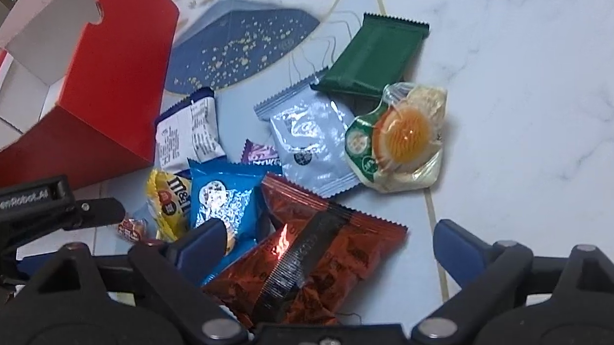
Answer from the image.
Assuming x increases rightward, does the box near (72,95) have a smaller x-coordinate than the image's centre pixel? Yes
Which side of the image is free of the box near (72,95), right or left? Right
